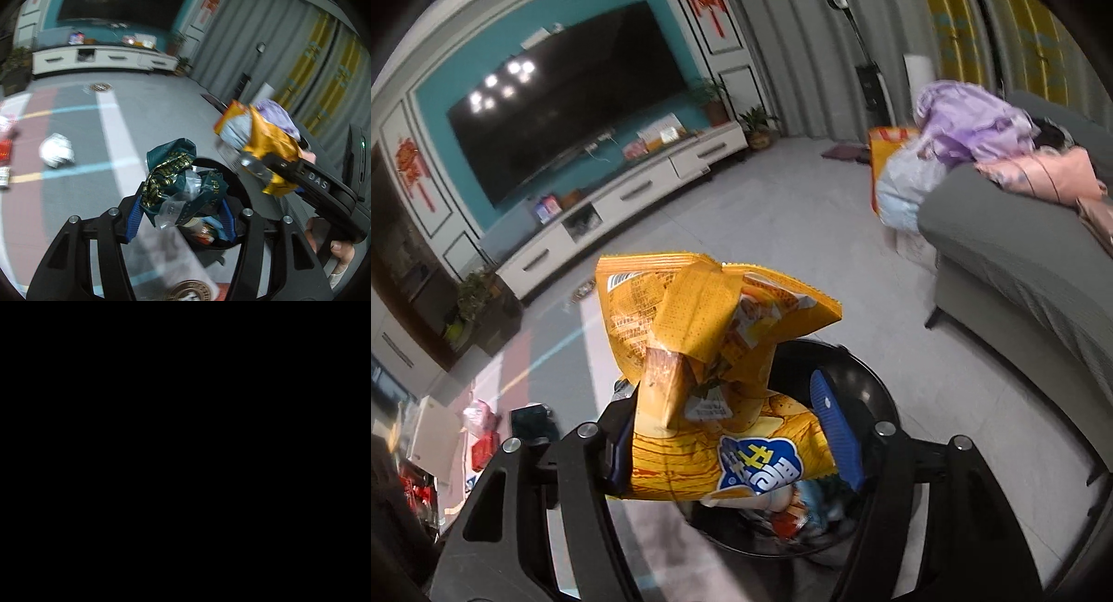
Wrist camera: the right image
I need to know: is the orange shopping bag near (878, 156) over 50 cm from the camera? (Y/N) Y.
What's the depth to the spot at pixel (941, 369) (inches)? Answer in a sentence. From the viewpoint of this photo, the spot at pixel (941, 369) is 23.0 in away.
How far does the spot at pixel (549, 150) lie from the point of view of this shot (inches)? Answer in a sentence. Measured from the camera, the spot at pixel (549, 150) is 57.4 in away.
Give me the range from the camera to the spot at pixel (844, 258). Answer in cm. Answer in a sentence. From the lens, the spot at pixel (844, 258) is about 98.6 cm away.
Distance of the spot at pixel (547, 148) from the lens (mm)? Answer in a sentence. From where the picture was taken, the spot at pixel (547, 148) is about 1442 mm away.
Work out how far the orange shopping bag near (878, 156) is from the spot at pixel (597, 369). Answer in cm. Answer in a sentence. Going straight from the orange shopping bag near (878, 156) to the spot at pixel (597, 369) covers 110.7 cm.
